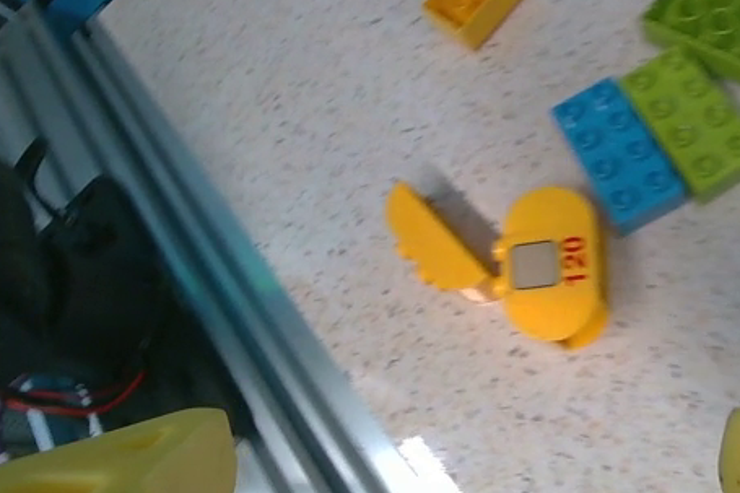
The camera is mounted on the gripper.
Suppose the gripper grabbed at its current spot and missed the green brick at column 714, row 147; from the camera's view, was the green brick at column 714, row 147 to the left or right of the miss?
right
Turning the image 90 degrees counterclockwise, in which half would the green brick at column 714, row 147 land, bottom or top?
top
